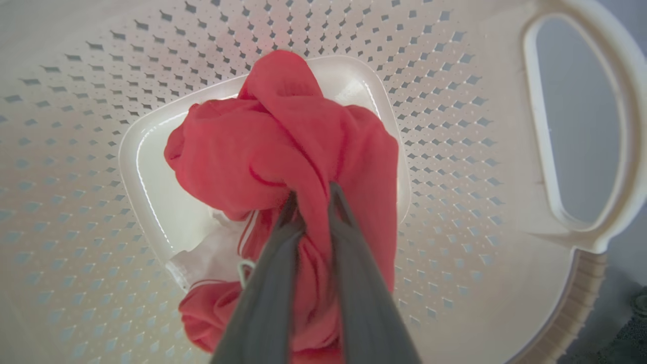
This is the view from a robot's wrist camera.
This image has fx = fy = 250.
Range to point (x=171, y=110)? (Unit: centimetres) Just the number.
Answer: 21.5
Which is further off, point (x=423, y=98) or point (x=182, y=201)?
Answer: point (x=182, y=201)
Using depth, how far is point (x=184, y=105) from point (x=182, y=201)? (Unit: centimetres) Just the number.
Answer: 9.1
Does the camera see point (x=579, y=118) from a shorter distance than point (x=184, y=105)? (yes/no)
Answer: yes
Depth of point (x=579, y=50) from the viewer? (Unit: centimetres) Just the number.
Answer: 10.7
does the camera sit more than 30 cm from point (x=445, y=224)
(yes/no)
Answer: no
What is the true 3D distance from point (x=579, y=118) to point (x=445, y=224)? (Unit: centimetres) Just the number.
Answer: 12.5
